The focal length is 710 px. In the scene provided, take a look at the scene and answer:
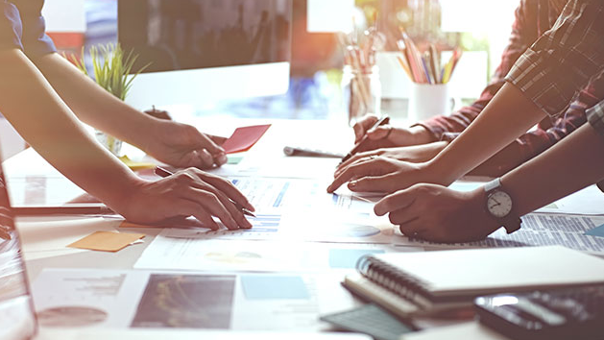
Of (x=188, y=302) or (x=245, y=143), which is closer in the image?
(x=188, y=302)

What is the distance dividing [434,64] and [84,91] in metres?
0.94

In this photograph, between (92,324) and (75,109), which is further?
(75,109)

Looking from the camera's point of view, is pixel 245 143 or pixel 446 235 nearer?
pixel 446 235

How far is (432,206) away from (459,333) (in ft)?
1.11

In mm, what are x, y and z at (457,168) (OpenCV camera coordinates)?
(237, -2, 1080)

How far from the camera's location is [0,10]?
41.5 inches

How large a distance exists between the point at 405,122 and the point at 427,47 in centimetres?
21

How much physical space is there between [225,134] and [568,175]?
3.46 ft

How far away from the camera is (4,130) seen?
265 centimetres

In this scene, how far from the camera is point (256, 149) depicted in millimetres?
1605

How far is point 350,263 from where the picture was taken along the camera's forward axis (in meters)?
0.78

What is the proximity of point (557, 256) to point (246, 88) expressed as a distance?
3.80 feet

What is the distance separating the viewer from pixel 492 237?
91 cm

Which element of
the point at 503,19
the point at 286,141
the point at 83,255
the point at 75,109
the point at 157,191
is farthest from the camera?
the point at 503,19

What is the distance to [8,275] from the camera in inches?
28.8

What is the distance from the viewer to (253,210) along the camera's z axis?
981 mm

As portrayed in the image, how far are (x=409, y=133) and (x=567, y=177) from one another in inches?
23.8

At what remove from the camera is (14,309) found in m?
0.60

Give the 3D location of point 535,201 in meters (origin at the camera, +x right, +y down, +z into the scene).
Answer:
(0.29, 0.04, 0.89)

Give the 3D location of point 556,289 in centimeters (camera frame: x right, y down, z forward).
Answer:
(23, 11, 64)

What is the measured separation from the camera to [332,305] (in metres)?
0.65

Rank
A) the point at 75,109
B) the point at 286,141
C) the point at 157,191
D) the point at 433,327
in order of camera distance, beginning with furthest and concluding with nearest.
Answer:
the point at 286,141, the point at 75,109, the point at 157,191, the point at 433,327
